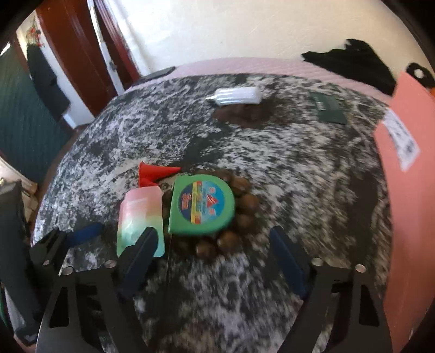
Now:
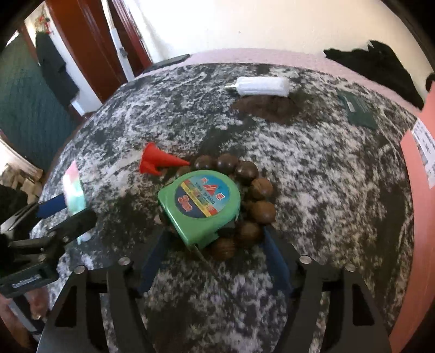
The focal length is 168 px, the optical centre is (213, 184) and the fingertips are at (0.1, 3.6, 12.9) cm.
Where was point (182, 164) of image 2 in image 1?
[176, 171]
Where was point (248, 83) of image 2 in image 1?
[226, 94]
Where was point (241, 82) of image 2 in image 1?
[219, 94]
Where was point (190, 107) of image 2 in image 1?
[175, 119]
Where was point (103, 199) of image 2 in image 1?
[102, 203]
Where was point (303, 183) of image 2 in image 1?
[271, 177]
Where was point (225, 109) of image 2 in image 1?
[206, 118]
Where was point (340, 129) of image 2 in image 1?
[309, 128]
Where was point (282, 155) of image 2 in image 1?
[253, 155]
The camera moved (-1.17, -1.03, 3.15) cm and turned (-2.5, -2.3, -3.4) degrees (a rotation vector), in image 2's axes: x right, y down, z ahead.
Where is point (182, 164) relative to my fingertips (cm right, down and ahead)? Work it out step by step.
Match in image 1: (176, 171)
Lens distortion: small
With the camera's turn undone = (176, 171) rotated by (2.5, 2.3, 3.4) degrees = (184, 162)
Shift in x = 184 - 182 = 2 px, too small to triangulate
Estimated depth ≈ 16.8 cm
Right of the camera = (x - centre x) * depth / focal length = (182 - 213) * 16.8 / 168 = -3.1 cm
Down from the camera = (y - centre y) * depth / focal length = (164 - 184) * 16.8 / 168 = -2.0 cm
Offset = (right, down, depth) - fingertips = (-3.1, -2.0, 16.8) - (0.1, 3.6, 12.9) = (-3.2, -5.6, 3.9) cm
If I closed now, would that point be between the fingertips? no
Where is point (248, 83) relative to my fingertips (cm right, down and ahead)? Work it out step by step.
Match in image 1: (226, 94)
Lens distortion: too large to triangulate
Estimated depth ≈ 19.2 cm
Right of the camera ≈ 4.7 cm
Down from the camera ≈ -13.6 cm
Offset = (right, down, depth) - fingertips = (4.7, -13.6, 19.2) - (0.1, 3.6, 12.9) = (4.6, -17.2, 6.3) cm
If I closed now, would that point be between the fingertips? no
